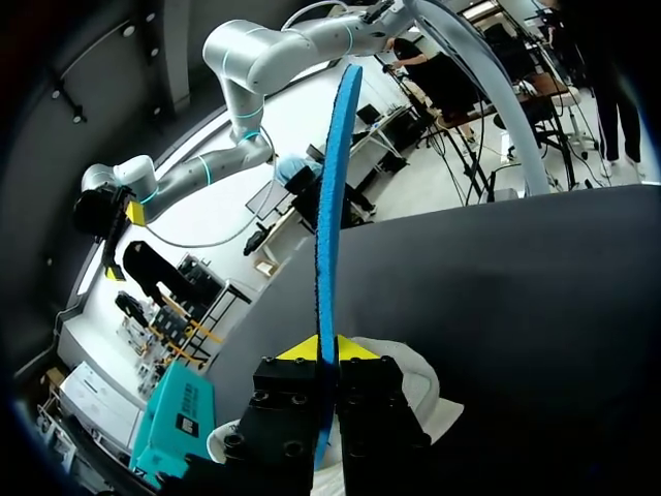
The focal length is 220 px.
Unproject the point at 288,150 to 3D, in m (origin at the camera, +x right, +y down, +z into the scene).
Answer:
(-0.629, -1.617, 3.126)

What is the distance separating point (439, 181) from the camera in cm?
201.5

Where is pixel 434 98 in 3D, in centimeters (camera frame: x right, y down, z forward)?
(46.3, -67.8, 69.6)

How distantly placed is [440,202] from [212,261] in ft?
9.301

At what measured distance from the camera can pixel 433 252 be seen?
31.4cm

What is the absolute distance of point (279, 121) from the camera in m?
3.028

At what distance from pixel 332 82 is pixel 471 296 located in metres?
4.736

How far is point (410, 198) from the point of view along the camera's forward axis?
224.5cm

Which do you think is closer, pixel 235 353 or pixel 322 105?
pixel 235 353

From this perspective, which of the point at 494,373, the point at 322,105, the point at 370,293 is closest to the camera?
the point at 494,373

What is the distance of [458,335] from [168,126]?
347.4 cm

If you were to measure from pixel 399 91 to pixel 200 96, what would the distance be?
12.505 ft

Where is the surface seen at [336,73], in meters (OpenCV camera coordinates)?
(0.157, -3.764, 3.440)

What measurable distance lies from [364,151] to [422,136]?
116.7 centimetres

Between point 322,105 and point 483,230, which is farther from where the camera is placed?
point 322,105

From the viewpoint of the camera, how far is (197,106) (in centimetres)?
216.4

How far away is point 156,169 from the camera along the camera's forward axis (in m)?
1.959

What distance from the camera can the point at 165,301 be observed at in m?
1.589

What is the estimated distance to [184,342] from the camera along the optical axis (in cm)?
213.3

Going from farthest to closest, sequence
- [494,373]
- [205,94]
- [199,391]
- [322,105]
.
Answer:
[322,105] > [205,94] > [199,391] > [494,373]

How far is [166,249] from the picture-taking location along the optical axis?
240.3cm

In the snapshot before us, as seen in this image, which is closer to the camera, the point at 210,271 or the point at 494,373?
the point at 494,373

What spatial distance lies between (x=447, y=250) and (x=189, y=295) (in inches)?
94.02
